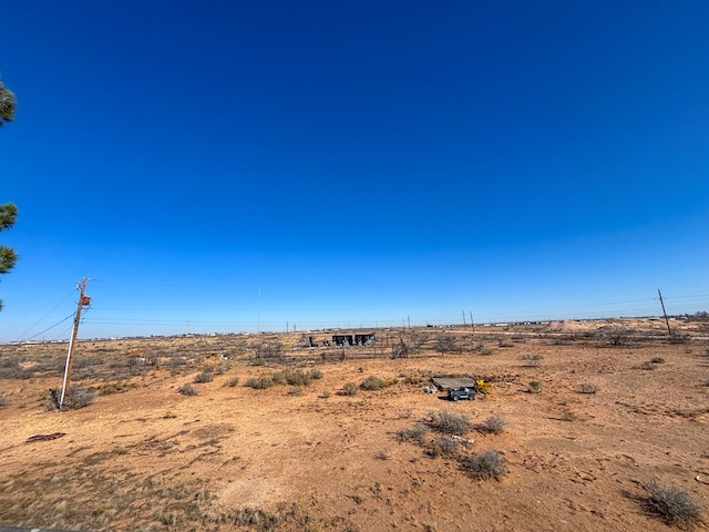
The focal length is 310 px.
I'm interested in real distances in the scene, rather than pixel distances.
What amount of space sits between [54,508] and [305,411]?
8661 mm

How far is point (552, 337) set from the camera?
48656 mm

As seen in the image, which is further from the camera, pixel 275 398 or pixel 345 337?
pixel 345 337

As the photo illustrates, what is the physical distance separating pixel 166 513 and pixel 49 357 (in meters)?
55.9

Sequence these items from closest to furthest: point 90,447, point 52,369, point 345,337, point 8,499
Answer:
point 8,499 → point 90,447 → point 52,369 → point 345,337

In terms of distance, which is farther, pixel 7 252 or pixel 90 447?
pixel 90 447

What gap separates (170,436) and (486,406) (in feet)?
41.9

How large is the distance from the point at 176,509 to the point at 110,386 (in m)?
19.7

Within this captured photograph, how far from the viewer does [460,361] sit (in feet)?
91.6

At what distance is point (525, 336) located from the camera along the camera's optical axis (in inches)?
2163

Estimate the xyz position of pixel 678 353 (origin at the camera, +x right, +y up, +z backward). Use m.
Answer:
(26.91, -7.22, -25.97)

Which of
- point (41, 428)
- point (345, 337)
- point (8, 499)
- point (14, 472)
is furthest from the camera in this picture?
point (345, 337)

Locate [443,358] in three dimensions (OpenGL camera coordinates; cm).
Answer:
(874, -907, -3066)

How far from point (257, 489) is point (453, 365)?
21637 mm

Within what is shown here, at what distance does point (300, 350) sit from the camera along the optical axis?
44469mm

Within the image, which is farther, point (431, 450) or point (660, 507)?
point (431, 450)

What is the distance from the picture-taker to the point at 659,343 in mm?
34031

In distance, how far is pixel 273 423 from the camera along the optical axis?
40.9 feet

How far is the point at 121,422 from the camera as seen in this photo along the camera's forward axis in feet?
43.1

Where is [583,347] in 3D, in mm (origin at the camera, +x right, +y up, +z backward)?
(24689, -8788, -33750)

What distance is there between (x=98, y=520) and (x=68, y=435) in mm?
8183

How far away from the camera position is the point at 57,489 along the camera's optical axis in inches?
292

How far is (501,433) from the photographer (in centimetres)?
1027
